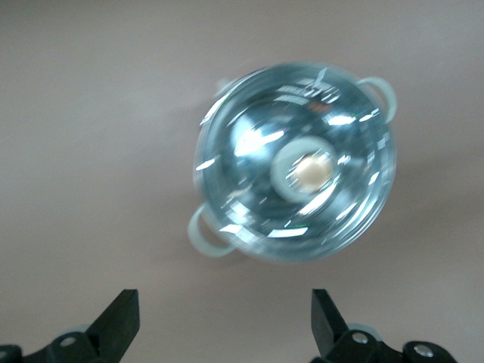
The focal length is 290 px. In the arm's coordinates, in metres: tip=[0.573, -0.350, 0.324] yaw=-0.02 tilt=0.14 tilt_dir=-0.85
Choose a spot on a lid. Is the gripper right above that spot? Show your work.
Lid: pixel (295, 164)
Going straight down, the gripper lands at: (220, 202)
Offset right in the image ~ 0.096 m
Offset up in the image ~ 0.045 m
Image right, in the arm's axes = (cos(yaw), sin(yaw)) = (cos(-0.02), sin(-0.02)) = (1.000, -0.020)
Image up, in the arm's axes = (-sin(yaw), cos(yaw)) = (0.020, 1.000)
Move = offset right * image right + offset up * image up = 0.096 * (1.000, -0.020) + 0.045 * (0.020, 1.000) = (0.097, 0.043) m
Goal = tip + move = (0.573, -0.350) + (0.097, 0.043) = (0.670, -0.307) m
Distance to move = sqrt(0.097**2 + 0.043**2) = 0.106 m
Lined up (within 0.02 m)? 0.106 >= 0.02, so no
